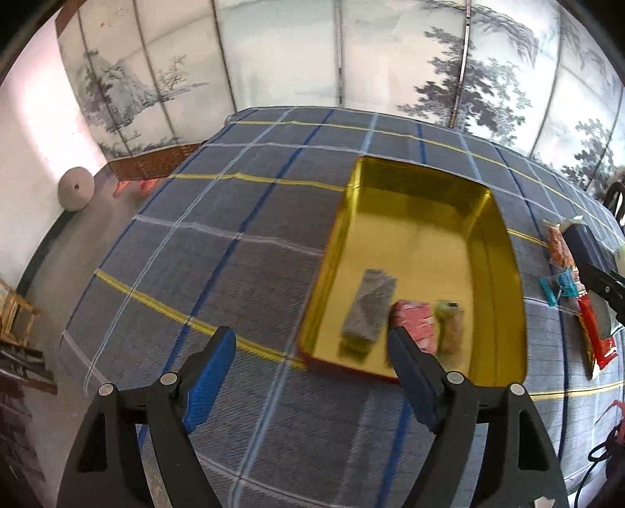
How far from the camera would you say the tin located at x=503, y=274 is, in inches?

7.1 in

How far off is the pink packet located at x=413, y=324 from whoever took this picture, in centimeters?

16.4 cm

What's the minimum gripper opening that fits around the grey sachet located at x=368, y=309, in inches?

1.0 in

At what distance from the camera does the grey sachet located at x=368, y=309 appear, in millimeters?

164 mm

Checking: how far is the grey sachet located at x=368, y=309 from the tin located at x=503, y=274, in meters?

0.150 m

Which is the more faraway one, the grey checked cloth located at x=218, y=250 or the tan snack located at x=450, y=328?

the grey checked cloth

